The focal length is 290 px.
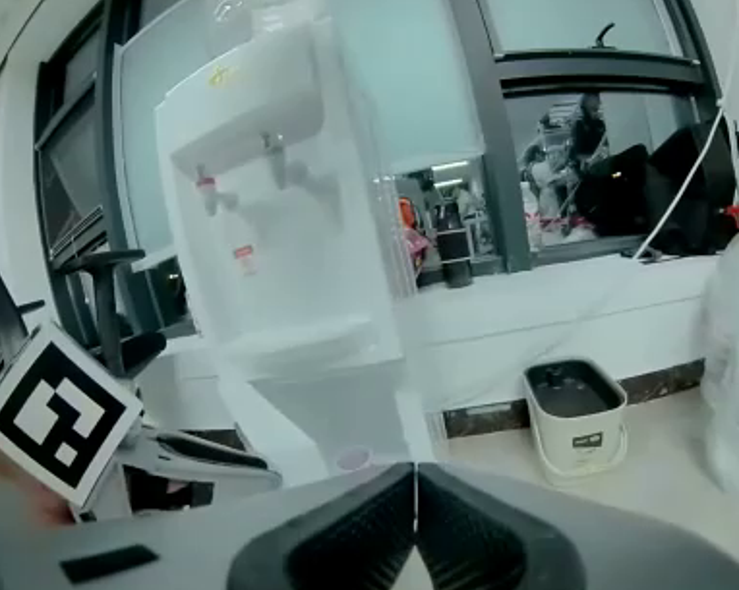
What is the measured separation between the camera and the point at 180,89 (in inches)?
13.24

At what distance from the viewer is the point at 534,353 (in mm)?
600

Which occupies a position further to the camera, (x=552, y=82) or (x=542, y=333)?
(x=552, y=82)

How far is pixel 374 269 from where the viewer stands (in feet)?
1.09

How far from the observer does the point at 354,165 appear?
31.1 centimetres

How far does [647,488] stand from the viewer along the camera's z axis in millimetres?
336

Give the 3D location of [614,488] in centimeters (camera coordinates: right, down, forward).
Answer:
(45.1, 36.9, 37.4)

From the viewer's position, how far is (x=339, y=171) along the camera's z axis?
31.6 cm

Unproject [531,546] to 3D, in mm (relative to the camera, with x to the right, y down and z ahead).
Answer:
(34, 57, 47)

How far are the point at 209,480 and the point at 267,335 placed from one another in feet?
0.84

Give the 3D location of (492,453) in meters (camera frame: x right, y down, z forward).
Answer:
(0.277, 0.370, 0.590)

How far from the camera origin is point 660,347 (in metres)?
0.51

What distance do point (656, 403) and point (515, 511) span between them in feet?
2.76

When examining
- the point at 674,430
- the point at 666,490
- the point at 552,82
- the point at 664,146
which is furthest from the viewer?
the point at 552,82

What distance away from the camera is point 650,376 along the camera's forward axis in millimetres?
521

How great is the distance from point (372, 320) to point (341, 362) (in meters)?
0.07

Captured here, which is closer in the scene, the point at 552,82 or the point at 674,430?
the point at 674,430

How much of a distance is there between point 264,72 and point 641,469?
902 mm

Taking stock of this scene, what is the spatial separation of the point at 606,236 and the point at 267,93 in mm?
1105

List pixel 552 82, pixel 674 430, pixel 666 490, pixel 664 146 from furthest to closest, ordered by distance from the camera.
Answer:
pixel 552 82 → pixel 664 146 → pixel 674 430 → pixel 666 490

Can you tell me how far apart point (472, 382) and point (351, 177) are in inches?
21.36

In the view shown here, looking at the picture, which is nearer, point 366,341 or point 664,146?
point 366,341

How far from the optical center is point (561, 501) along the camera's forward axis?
63 millimetres
